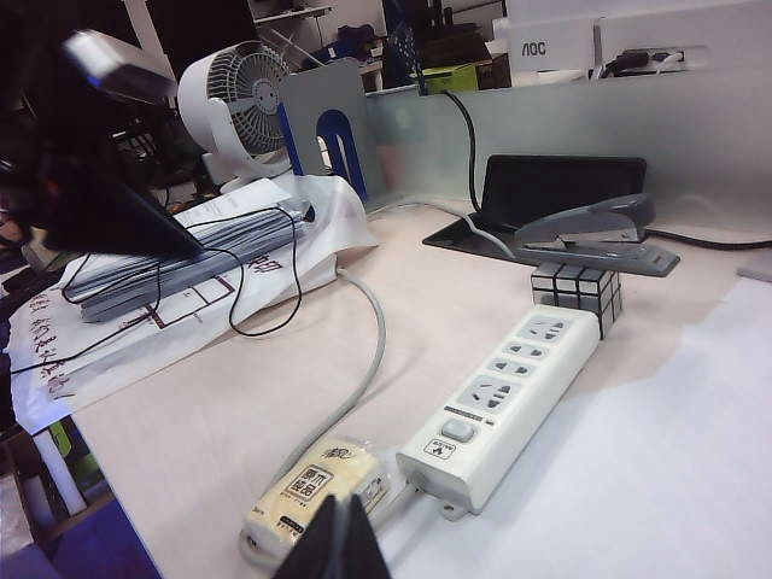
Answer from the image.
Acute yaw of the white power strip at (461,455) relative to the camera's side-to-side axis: 48°
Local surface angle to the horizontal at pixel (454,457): 1°
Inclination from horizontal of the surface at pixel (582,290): 79°
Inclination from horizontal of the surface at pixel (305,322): 0°
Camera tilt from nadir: 65°
